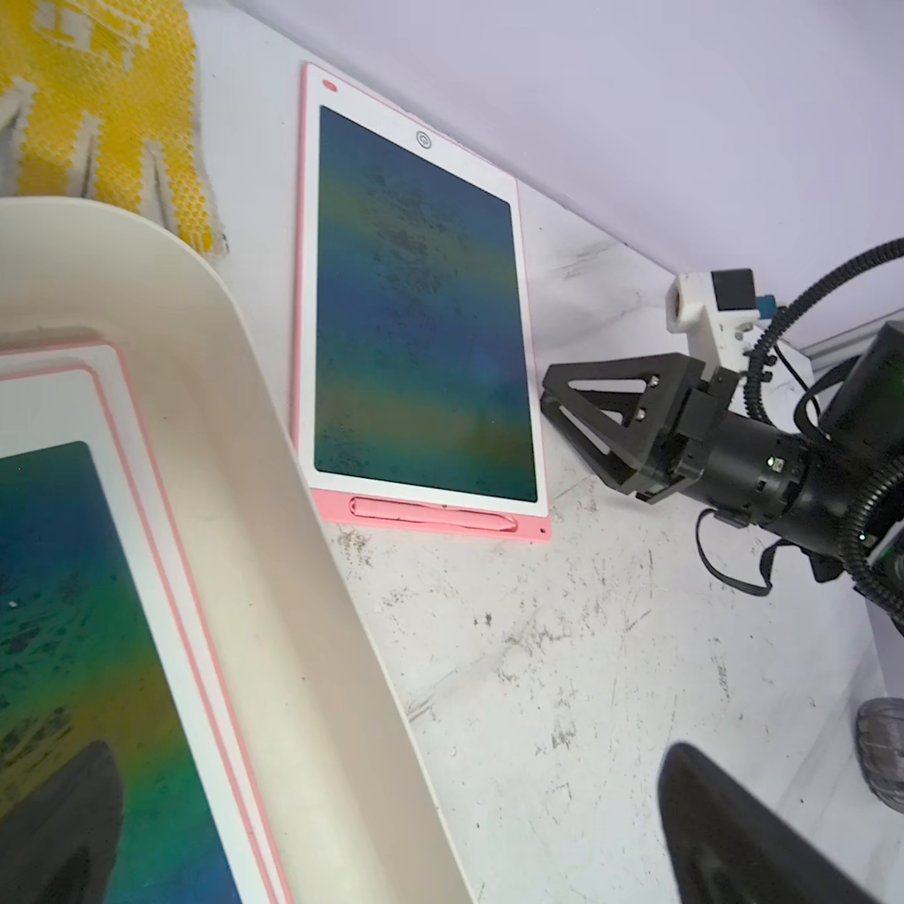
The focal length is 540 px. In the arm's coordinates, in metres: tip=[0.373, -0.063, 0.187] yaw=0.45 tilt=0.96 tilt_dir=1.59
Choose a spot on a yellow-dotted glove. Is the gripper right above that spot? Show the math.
Yellow-dotted glove: at (73, 71)
Spot straight below the gripper: (215, 732)
Error right in the picture ~ -0.101 m
Error up in the picture ~ 0.281 m
Picture right, in the arm's axes = (cos(yaw), sin(yaw)) = (cos(0.45), sin(0.45)) = (0.900, 0.435)
Picture up, in the arm's axes = (-sin(yaw), cos(yaw)) = (-0.435, 0.900)
Move = error right * picture right + error up * picture up = -0.101 * (0.900, 0.435) + 0.281 * (-0.435, 0.900) = (-0.213, 0.209) m
Goal = tip + move = (0.373, -0.063) + (-0.213, 0.209) = (0.160, 0.146) m
Distance to move = sqrt((-0.213)**2 + 0.209**2) = 0.298 m
Lined up (within 0.02 m)? 0.298 >= 0.02, so no
